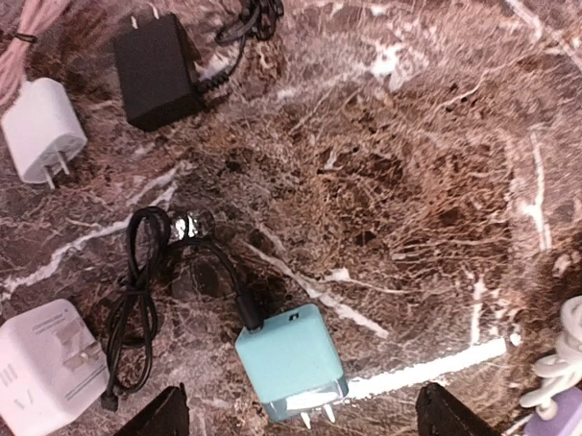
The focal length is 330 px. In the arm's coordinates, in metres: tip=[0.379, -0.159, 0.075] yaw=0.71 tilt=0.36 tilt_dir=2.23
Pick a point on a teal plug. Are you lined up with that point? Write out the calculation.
Teal plug: at (291, 362)
Where the gripper would land: (304, 352)
Offset right in the image ≈ -0.005 m
Offset up in the image ≈ -0.005 m
Image right, in the arm's axes = (cos(yaw), sin(yaw)) = (cos(0.71), sin(0.71)) = (0.758, 0.652)
Image up, in the arm's axes = (-sin(yaw), cos(yaw)) = (-0.652, 0.758)
Move = offset right × image right + offset up × image up = -0.005 × (0.758, 0.652) + (-0.005) × (-0.652, 0.758) = (-0.001, -0.007) m
Goal = tip + move = (0.379, -0.159) + (-0.001, -0.007) = (0.378, -0.166) m
Distance to move = √((-0.001)² + (-0.007)²) = 0.007 m
Lined up (within 0.02 m)? 0.007 < 0.02, so yes
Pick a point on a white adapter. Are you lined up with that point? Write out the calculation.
White adapter: at (54, 372)
Where the gripper would land: (304, 352)
Offset right in the image ≈ -0.118 m
Offset up in the image ≈ -0.011 m
Image right, in the arm's axes = (cos(yaw), sin(yaw)) = (cos(0.71), sin(0.71)) = (0.758, 0.652)
Image up, in the arm's axes = (-sin(yaw), cos(yaw)) = (-0.652, 0.758)
Move = offset right × image right + offset up × image up = -0.118 × (0.758, 0.652) + (-0.011) × (-0.652, 0.758) = (-0.082, -0.085) m
Goal = tip + move = (0.379, -0.159) + (-0.082, -0.085) = (0.297, -0.244) m
Distance to move = √((-0.082)² + (-0.085)²) = 0.118 m
Lined up (within 0.02 m)? 0.118 ≥ 0.02, so no
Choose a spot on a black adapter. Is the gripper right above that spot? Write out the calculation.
Black adapter: at (158, 76)
Where the gripper would land: (304, 352)
Offset right in the image ≈ -0.062 m
Offset up in the image ≈ 0.123 m
Image right, in the arm's axes = (cos(yaw), sin(yaw)) = (cos(0.71), sin(0.71)) = (0.758, 0.652)
Image up, in the arm's axes = (-sin(yaw), cos(yaw)) = (-0.652, 0.758)
Move = offset right × image right + offset up × image up = -0.062 × (0.758, 0.652) + 0.123 × (-0.652, 0.758) = (-0.127, 0.053) m
Goal = tip + move = (0.379, -0.159) + (-0.127, 0.053) = (0.252, -0.106) m
Distance to move = √((-0.127)² + 0.053²) = 0.138 m
Lined up (within 0.02 m)? 0.138 ≥ 0.02, so no
